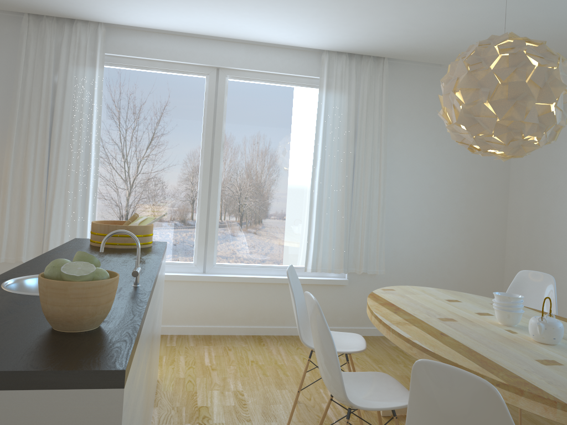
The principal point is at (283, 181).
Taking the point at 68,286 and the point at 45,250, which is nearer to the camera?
the point at 68,286

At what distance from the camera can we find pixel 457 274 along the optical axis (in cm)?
496

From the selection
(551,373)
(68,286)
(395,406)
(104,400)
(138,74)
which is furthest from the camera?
(138,74)

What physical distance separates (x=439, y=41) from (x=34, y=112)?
11.4 feet

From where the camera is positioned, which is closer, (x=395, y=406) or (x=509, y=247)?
(x=395, y=406)

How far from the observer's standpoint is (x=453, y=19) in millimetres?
3627

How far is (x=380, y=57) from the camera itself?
188 inches

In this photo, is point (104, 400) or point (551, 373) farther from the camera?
point (551, 373)

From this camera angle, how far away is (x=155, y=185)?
4478 millimetres

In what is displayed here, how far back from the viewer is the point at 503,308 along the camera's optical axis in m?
2.54

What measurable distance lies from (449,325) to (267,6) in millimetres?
2498

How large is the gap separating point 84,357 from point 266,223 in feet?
11.7

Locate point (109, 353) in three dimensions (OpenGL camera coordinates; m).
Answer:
(-0.41, -0.40, -1.14)

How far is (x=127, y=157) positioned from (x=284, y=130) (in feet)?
4.84

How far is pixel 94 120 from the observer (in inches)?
167

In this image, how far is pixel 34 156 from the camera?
4137 millimetres

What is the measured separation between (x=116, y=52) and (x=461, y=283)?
13.1ft

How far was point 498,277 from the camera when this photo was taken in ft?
16.6

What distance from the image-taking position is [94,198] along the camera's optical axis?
426cm

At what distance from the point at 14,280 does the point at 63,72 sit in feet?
9.16

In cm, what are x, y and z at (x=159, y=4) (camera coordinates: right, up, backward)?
(-93, 134, -370)

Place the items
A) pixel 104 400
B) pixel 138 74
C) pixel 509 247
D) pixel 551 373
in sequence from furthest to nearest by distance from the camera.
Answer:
pixel 509 247, pixel 138 74, pixel 551 373, pixel 104 400

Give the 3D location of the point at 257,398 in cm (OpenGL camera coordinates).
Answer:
(-17, -141, -318)
